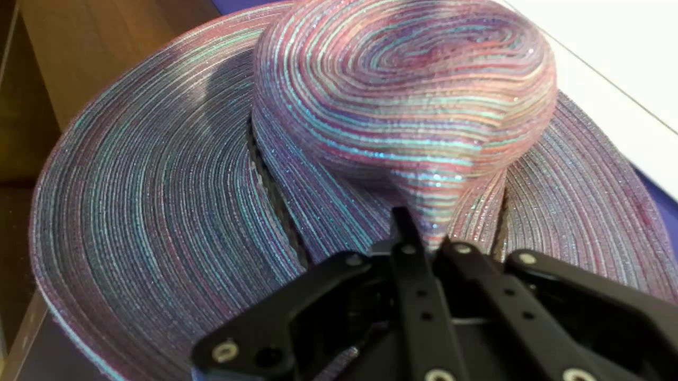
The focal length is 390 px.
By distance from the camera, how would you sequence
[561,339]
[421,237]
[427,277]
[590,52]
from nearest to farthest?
1. [561,339]
2. [427,277]
3. [421,237]
4. [590,52]

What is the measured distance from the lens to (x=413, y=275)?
0.353ft

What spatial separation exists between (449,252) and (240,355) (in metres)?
0.07

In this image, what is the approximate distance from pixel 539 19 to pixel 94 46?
0.58 m

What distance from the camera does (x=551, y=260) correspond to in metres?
0.12

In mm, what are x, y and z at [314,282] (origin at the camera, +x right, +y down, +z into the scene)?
(-7, 25, 110)

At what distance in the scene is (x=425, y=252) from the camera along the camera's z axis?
132 millimetres

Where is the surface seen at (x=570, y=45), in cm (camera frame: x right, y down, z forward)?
(27.4, -17.5, 46.3)

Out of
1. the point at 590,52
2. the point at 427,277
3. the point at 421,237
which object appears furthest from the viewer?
the point at 590,52

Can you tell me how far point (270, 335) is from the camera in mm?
91

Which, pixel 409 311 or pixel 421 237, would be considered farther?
pixel 421 237

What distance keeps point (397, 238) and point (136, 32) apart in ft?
2.05

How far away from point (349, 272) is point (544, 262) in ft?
0.20

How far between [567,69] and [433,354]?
483 millimetres

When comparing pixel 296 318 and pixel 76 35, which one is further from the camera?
pixel 76 35

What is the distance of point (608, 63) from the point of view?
44.7 cm

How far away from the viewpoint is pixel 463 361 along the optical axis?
0.08 m

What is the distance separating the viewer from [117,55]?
535 millimetres

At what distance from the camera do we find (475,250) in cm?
12.8

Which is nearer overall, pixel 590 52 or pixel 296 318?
pixel 296 318

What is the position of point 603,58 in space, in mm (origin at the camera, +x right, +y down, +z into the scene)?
(304, -155, 450)

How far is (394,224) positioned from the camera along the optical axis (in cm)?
15.1

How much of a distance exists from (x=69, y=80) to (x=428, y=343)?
21.76 inches
